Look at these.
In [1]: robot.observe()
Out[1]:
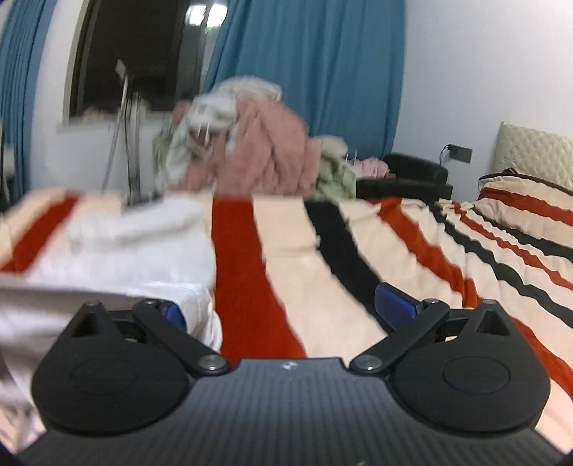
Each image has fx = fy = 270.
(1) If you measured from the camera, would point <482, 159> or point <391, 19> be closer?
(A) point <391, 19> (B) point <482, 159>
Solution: (B)
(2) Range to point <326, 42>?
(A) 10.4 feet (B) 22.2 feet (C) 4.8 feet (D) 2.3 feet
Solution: (C)
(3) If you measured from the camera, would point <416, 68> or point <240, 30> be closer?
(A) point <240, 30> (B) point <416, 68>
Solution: (A)
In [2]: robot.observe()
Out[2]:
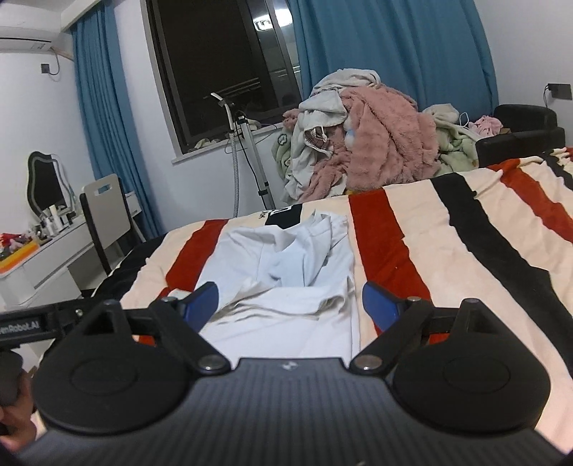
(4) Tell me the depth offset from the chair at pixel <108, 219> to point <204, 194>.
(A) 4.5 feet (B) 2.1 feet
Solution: (B)
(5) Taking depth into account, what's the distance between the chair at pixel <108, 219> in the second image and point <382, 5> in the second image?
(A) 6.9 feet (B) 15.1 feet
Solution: (A)
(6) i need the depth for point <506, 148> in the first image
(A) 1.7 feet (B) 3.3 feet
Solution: (B)
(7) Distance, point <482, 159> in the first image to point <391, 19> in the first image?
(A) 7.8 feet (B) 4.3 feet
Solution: (B)
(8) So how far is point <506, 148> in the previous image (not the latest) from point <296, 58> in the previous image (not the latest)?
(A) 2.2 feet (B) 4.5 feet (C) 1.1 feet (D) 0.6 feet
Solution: (B)
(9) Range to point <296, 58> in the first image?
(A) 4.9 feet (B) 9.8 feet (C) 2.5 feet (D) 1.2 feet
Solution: (A)
